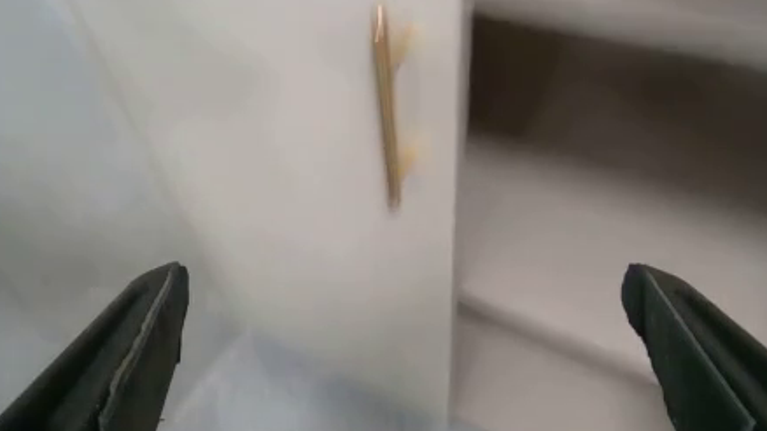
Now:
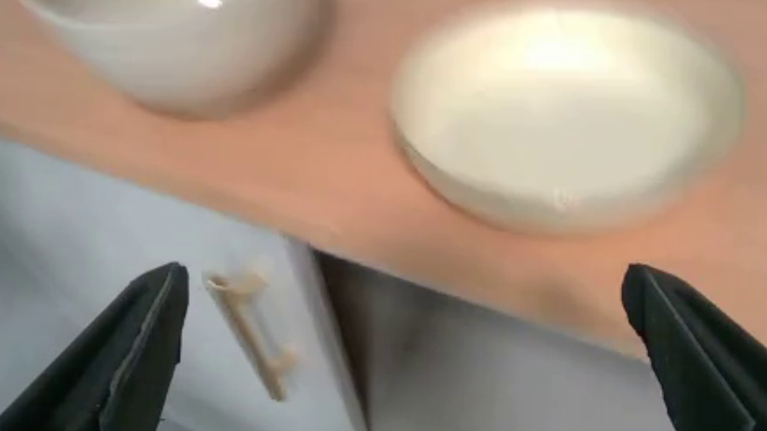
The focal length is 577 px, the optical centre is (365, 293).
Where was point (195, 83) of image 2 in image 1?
out of view
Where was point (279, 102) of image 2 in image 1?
out of view
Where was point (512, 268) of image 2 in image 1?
out of view
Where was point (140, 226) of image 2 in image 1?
out of view
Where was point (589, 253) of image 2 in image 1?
out of view
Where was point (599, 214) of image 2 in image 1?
out of view
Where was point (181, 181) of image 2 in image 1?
out of view
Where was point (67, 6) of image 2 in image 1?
out of view
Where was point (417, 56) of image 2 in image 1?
out of view
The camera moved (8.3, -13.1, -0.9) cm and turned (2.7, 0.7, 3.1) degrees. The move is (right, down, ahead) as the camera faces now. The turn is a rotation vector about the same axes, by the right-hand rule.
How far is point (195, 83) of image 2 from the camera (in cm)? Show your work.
Match in image 1: out of view, so can't triangulate
Depth: about 28.0 cm
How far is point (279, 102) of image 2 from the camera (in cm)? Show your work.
Match in image 1: out of view, so can't triangulate
Depth: about 32.5 cm
